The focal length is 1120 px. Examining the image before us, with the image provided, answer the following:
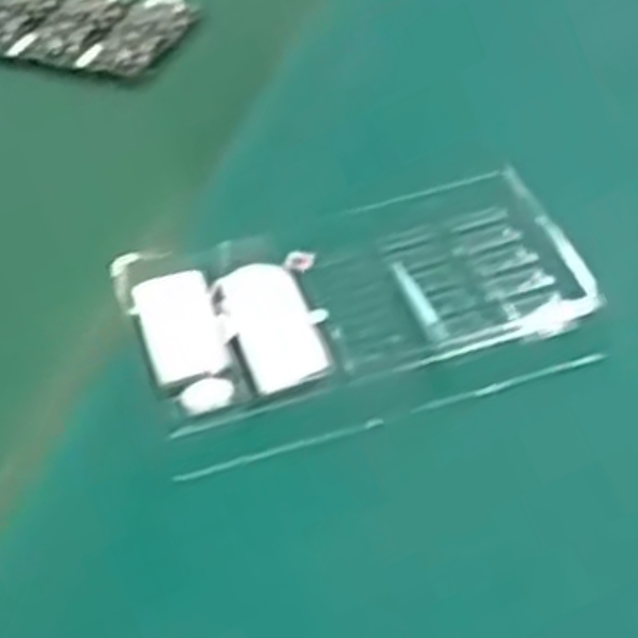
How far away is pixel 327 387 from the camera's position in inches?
20.47

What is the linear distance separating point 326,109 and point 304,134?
0.89 inches

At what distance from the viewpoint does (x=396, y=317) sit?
543mm

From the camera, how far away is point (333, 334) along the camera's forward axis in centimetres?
53.5

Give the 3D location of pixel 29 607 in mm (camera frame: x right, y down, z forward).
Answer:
(-132, 130, 514)

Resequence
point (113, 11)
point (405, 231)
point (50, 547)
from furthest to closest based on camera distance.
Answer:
point (113, 11) → point (405, 231) → point (50, 547)

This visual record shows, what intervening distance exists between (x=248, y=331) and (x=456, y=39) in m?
0.272

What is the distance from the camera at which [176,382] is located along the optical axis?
20.41 inches

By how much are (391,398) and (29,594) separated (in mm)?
188

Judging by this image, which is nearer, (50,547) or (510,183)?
(50,547)

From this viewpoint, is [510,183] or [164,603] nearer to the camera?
[164,603]

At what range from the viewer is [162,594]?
54.1cm

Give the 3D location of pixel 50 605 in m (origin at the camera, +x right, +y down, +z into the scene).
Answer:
(-0.123, 0.131, 0.518)

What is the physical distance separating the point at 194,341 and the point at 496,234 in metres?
0.167

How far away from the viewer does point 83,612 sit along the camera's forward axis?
0.524 meters

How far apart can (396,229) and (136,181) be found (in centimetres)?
20.7

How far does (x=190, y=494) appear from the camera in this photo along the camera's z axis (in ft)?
1.816

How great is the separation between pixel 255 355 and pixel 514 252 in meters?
0.148

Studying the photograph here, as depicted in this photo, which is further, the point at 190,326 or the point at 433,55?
the point at 433,55

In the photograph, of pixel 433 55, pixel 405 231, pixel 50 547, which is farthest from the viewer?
pixel 433 55

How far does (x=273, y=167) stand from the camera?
0.704 meters

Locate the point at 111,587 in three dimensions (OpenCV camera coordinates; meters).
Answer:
(-0.098, 0.126, 0.532)

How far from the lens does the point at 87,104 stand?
2.465 ft
